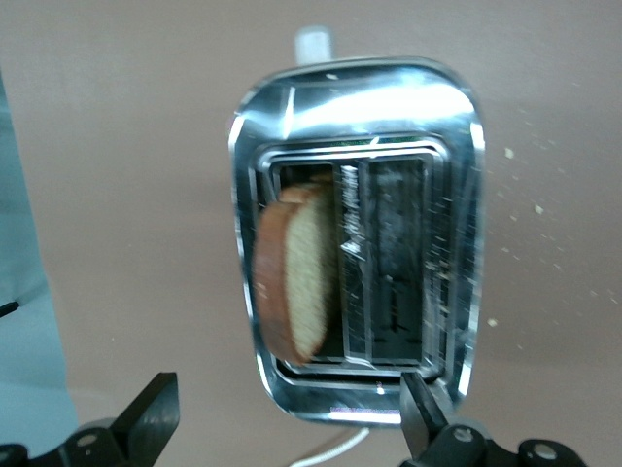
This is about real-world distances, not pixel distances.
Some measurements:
distance from the point at (x=404, y=309) to the point at (x=158, y=435) is roughly 0.163 m
The scene depth at the point at (x=404, y=309) is 0.246 m.
Between the point at (x=230, y=406) and the point at (x=483, y=348), the greater distance from the camera belongs to the point at (x=230, y=406).
The 3D distance between the point at (x=483, y=348) and the point at (x=192, y=291) comes to 0.354 m.
The depth of the point at (x=158, y=435) is 0.132 m.
